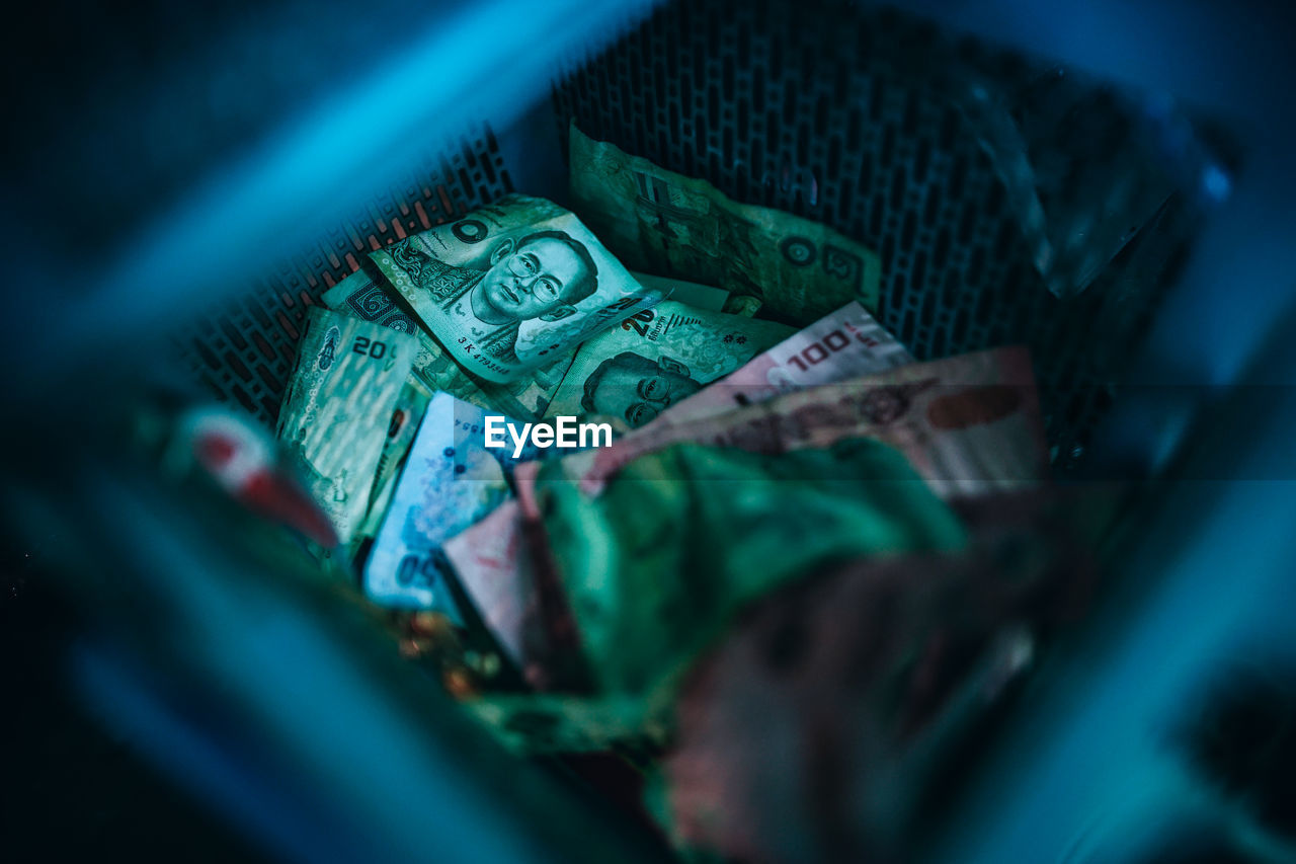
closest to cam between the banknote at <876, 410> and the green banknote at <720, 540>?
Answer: the green banknote
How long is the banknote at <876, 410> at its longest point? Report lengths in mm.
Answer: around 157 millimeters
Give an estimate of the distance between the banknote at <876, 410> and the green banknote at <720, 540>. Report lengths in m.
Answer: around 0.090 meters
